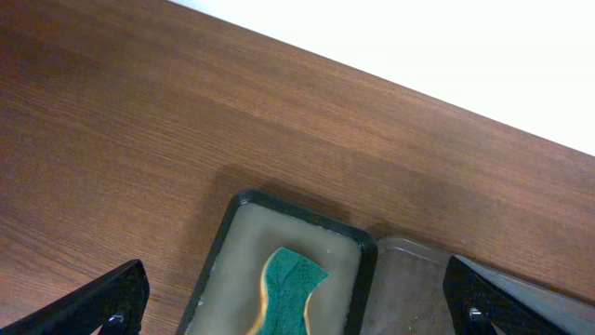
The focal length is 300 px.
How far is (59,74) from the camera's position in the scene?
0.415 m

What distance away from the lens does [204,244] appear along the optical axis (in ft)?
1.217

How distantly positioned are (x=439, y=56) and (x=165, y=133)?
0.410 meters

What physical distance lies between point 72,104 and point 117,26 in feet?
0.479

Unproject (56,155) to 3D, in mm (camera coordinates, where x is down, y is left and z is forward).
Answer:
(-15, 306, 376)

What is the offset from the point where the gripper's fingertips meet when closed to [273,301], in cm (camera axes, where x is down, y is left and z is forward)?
(11.9, 2.8, 25.1)

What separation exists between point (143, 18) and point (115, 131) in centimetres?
20.2

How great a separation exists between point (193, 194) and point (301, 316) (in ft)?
0.655

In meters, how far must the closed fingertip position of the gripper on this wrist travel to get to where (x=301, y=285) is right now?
0.280

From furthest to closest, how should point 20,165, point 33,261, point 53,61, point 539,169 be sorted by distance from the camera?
point 539,169 > point 53,61 > point 20,165 > point 33,261

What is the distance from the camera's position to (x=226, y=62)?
1.544ft

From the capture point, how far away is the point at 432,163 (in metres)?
0.473

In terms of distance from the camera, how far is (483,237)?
44.3 centimetres

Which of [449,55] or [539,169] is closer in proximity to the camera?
[449,55]

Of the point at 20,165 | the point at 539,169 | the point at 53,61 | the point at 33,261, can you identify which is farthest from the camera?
the point at 539,169

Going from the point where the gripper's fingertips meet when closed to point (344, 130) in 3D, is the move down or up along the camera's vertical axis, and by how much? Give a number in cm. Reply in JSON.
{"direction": "up", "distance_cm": 9.1}

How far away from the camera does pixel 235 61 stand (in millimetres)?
474

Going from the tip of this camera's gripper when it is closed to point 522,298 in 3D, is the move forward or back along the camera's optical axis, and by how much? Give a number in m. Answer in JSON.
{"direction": "back", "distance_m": 0.026}

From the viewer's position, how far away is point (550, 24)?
0.361 meters

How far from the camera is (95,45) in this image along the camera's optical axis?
1.448 ft

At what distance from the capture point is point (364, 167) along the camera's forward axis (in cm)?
44.9

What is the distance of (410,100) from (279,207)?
0.294m

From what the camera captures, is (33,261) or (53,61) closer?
(33,261)

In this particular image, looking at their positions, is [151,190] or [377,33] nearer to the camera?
[151,190]

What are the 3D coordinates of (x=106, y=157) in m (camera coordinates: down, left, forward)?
(-0.013, 0.248, 0.386)

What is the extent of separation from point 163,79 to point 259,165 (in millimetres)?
193

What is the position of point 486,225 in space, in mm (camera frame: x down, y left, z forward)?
(87, -283, 452)
